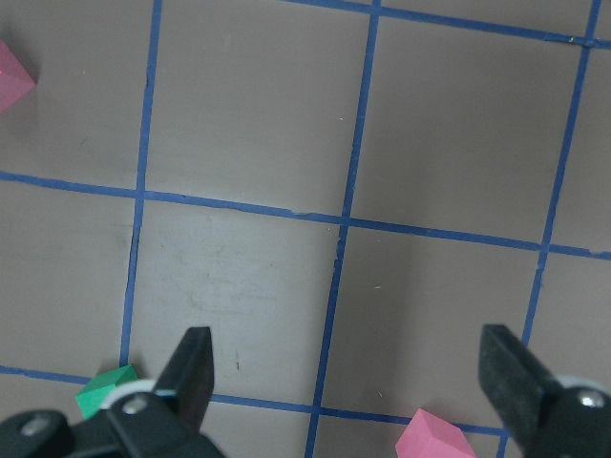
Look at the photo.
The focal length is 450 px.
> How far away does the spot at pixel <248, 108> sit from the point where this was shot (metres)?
It's about 0.499 metres away.
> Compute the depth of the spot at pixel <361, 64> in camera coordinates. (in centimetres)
I'd estimate 49.4 centimetres.
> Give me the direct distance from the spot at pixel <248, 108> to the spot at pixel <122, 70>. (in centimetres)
Somewhere around 14.4 centimetres.
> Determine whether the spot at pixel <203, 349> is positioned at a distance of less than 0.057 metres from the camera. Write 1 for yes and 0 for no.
0
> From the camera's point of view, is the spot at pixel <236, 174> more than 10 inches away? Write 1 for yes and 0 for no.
1
